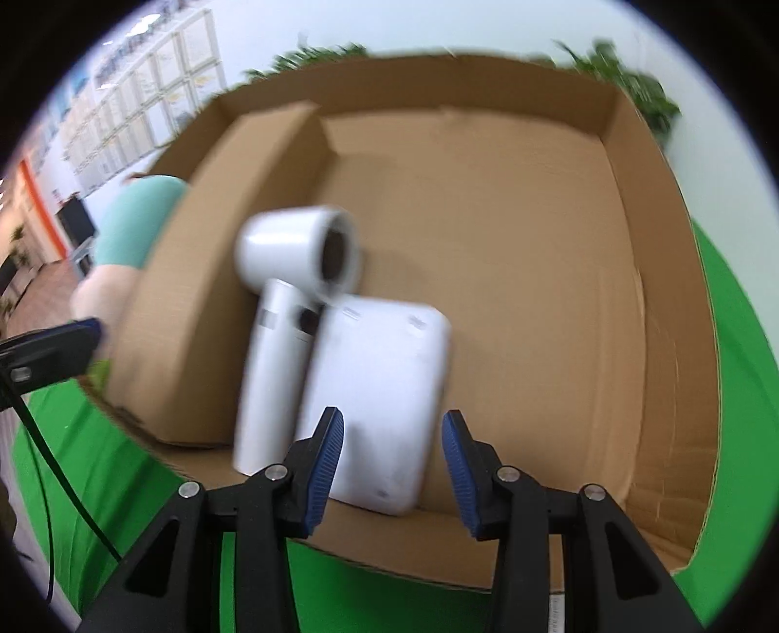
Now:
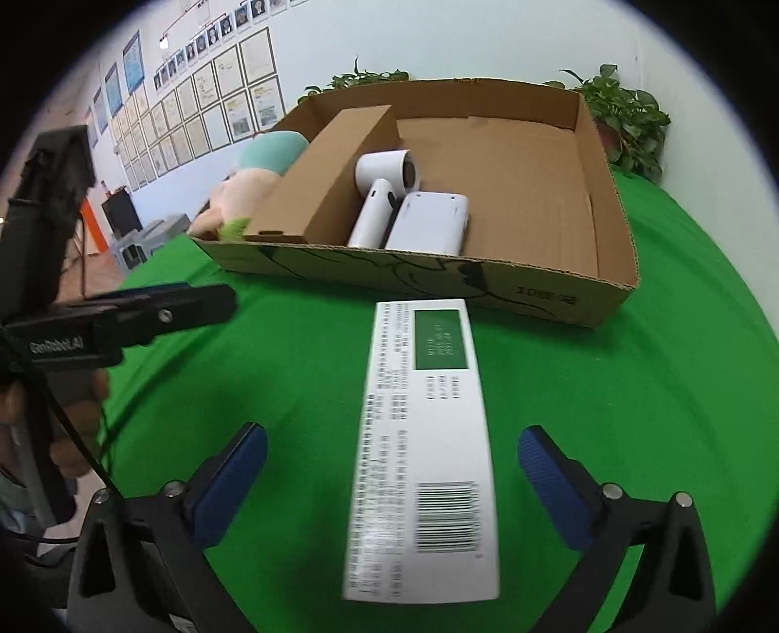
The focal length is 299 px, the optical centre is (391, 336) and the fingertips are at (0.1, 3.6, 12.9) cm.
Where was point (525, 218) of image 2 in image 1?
[541, 327]
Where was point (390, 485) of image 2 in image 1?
out of view
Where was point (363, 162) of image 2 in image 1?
[250, 238]
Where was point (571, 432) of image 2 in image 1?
out of view
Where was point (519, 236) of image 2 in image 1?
[530, 372]
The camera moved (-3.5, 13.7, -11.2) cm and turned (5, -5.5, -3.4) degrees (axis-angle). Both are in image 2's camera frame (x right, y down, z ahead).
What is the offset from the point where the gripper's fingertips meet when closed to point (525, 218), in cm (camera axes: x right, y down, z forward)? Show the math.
Same point in image 1: (541, 327)
Lens distortion: too large to triangulate
Estimated depth ≈ 26.4 cm
Right of the camera ≈ 13.6 cm
Down from the camera ≈ -12.0 cm
Offset = (right, down, depth) - fingertips = (13.6, -12.0, 26.4) - (0.1, 3.6, 12.9) = (13.5, -15.6, 13.5) cm
Would the fingertips close on that exact spot? no
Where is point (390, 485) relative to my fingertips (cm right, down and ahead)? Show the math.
Same point in image 1: out of view, so can't triangulate
Estimated depth ≈ 13.2 cm
Right of the camera ≈ 0.0 cm
Down from the camera ≈ 7.2 cm
Offset = (right, down, depth) - fingertips = (0.0, 7.2, 13.2) - (0.1, 3.6, 12.9) = (-0.1, 3.6, 0.3) cm
Would the fingertips close on that exact spot? no
